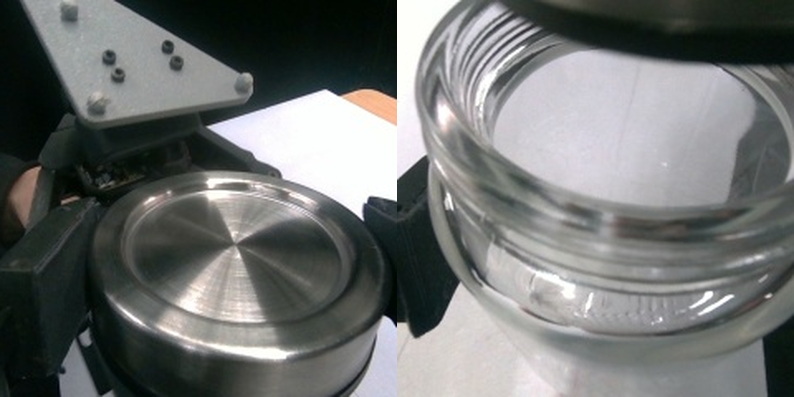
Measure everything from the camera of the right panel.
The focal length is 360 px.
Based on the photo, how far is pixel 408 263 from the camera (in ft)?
0.251

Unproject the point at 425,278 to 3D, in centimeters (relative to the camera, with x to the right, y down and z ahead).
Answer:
(-3.8, 1.8, 8.1)

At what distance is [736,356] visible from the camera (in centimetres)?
21.1

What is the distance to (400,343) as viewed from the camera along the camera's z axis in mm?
195

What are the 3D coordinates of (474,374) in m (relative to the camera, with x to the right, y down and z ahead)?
(-0.064, 0.094, 0.190)

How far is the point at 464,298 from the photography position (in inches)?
8.37

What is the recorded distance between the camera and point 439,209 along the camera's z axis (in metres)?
0.082

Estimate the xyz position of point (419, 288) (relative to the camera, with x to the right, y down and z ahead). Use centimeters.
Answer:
(-3.9, 2.0, 8.0)

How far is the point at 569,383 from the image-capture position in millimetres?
188

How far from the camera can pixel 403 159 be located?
267 millimetres

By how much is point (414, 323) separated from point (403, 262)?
0.64 inches

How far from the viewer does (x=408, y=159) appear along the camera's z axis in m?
0.267

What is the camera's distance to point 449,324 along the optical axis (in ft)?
0.666
